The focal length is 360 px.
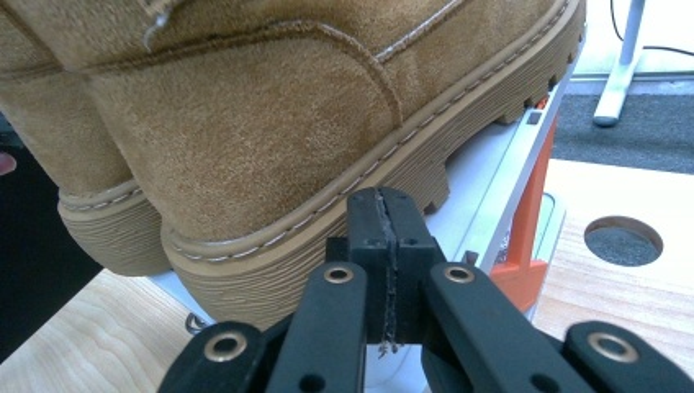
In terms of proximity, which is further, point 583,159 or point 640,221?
point 583,159

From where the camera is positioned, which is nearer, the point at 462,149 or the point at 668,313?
the point at 462,149

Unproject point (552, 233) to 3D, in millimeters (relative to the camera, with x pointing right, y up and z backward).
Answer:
(173, -30, -294)

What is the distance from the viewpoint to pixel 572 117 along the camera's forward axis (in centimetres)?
126.3

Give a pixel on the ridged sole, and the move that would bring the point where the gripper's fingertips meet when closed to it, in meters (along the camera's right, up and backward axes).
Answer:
(270, 271), offset (-0.031, -0.014, 0.005)

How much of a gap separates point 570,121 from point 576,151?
158 mm

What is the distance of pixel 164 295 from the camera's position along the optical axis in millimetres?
417

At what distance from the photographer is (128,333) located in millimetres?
394

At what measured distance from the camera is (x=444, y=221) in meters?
0.137

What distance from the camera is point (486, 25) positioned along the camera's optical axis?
0.129 metres

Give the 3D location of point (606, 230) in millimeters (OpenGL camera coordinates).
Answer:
(218, -28, -295)

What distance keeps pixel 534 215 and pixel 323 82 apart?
14.6cm

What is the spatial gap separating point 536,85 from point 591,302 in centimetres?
18.8

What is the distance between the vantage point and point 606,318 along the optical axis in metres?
0.247

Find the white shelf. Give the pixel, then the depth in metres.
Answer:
(483,172), 0.147 metres

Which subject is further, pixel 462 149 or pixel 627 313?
pixel 627 313

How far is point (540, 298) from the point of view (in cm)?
27.1

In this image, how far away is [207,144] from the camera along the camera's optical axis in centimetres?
9.1

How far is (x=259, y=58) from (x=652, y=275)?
312mm
